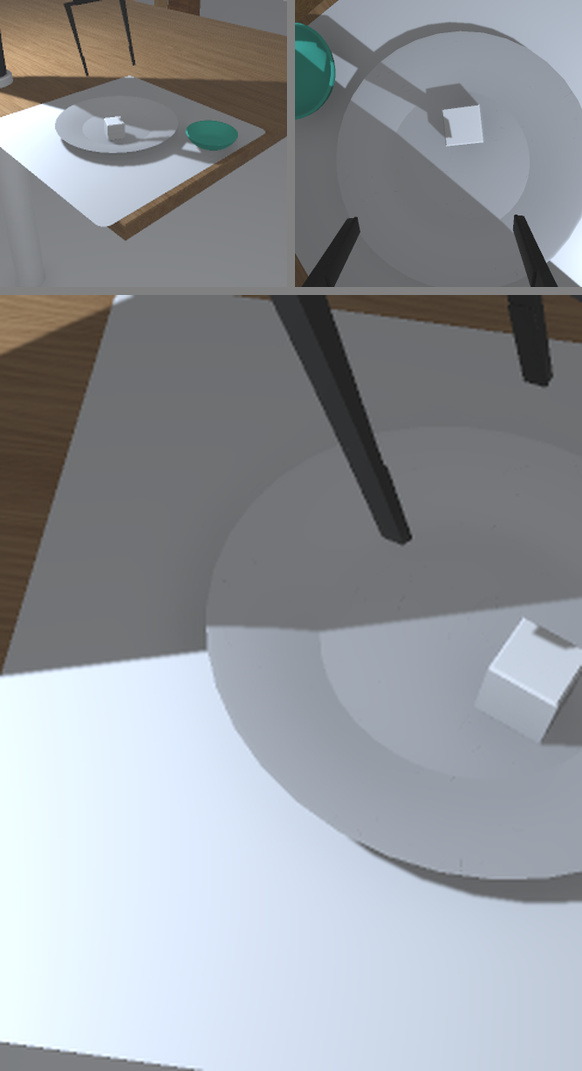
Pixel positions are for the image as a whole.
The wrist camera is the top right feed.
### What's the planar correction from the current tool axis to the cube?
Right by 0.7 inches / up by 1.0 inches

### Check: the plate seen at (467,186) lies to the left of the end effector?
No

